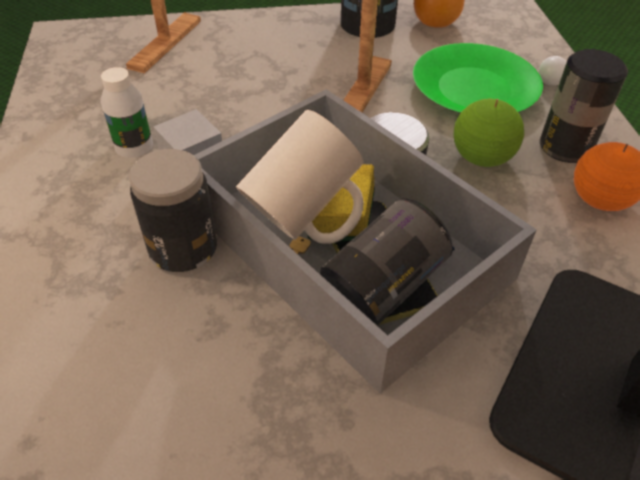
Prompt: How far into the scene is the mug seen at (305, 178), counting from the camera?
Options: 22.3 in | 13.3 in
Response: 22.3 in

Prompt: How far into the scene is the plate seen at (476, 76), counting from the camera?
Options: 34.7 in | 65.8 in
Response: 34.7 in

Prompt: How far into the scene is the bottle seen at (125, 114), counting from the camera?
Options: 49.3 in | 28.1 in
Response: 28.1 in

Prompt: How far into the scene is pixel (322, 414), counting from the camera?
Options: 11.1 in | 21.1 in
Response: 21.1 in

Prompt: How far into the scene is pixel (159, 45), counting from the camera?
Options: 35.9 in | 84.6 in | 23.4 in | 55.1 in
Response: 35.9 in

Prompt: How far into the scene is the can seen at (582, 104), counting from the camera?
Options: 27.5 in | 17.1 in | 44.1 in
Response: 27.5 in

